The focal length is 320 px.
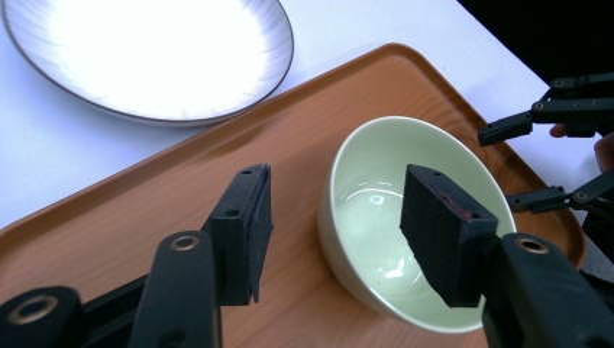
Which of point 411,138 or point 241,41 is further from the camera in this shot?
point 241,41

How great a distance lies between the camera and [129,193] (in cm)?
18.6

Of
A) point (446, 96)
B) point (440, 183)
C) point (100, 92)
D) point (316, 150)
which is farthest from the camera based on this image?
point (446, 96)

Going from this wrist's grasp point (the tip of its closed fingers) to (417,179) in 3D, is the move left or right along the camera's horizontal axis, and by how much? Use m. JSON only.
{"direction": "right", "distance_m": 0.023}

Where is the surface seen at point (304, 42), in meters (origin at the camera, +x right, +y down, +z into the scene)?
(-0.002, -0.124, 0.296)

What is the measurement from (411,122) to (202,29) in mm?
183

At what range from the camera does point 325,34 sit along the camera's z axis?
311 mm

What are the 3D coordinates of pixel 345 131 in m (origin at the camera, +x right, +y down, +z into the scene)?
(0.032, -0.036, 0.264)

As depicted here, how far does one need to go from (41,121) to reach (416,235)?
0.222m

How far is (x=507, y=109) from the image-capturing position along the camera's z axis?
0.361m

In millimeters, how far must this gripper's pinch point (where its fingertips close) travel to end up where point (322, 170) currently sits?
127

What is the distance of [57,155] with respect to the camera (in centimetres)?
18.4

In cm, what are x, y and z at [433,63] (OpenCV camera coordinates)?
(14.2, -12.5, 35.2)

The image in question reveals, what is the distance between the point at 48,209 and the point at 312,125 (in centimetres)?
17.6

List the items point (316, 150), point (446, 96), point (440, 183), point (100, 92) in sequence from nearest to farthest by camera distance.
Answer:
point (440, 183) → point (100, 92) → point (316, 150) → point (446, 96)

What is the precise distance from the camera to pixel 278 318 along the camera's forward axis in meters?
0.186

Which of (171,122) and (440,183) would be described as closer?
(440,183)

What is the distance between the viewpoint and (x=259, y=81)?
0.796 feet

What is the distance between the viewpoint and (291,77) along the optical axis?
10.68 inches

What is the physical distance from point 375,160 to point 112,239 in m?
0.170

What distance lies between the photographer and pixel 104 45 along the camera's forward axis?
218 mm

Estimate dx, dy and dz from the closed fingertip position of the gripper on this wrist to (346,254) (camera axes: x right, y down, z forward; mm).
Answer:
(9, 30, 33)

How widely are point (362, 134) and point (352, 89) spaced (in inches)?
4.45

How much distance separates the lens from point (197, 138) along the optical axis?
0.204 meters

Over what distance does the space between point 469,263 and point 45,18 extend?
0.894ft

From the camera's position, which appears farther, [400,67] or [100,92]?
[400,67]

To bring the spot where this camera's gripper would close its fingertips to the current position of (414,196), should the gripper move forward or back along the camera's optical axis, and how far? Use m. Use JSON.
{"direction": "back", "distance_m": 0.019}
